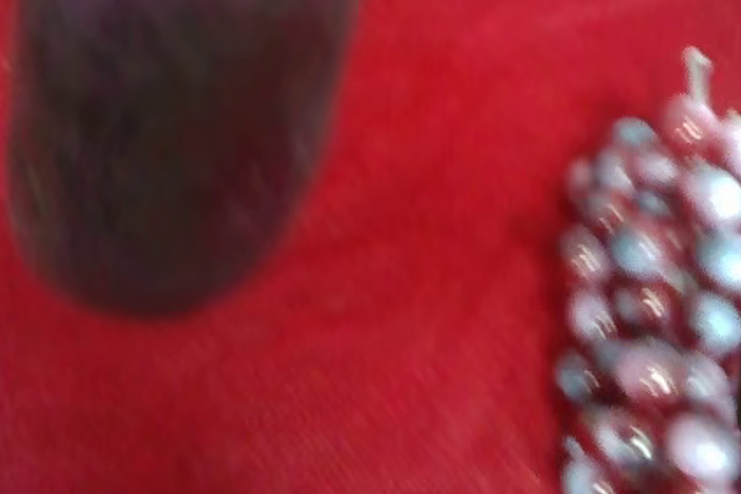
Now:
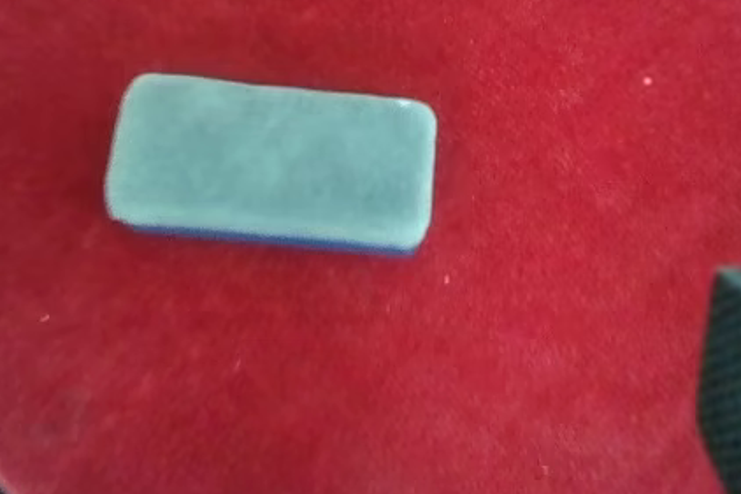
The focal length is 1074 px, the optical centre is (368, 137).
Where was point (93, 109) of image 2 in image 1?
out of view
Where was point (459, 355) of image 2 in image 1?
out of view
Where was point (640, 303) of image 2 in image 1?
out of view
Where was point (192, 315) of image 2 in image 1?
out of view
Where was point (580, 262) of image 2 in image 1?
out of view
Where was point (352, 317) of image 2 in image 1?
out of view
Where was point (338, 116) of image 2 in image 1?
out of view
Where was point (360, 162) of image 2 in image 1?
out of view
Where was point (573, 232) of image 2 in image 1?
out of view
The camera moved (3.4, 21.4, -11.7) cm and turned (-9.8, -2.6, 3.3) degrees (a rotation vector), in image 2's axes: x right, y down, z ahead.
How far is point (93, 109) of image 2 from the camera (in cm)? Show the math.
Match in image 1: out of view, so can't triangulate
Depth by eye ≈ 40.8 cm
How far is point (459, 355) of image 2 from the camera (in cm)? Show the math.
Match in image 1: out of view, so can't triangulate
Depth by eye ≈ 37.2 cm
